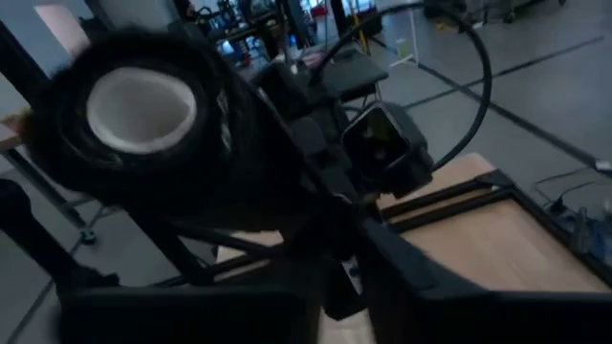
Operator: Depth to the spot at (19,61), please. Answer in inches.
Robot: 17.2in
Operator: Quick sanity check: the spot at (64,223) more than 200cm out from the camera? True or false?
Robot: true
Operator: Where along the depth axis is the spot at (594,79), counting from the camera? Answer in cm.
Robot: 227.9cm
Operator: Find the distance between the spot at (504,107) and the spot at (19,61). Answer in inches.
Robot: 108.1in
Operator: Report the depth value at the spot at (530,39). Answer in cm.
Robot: 312.8cm
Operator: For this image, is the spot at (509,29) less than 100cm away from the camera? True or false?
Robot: false
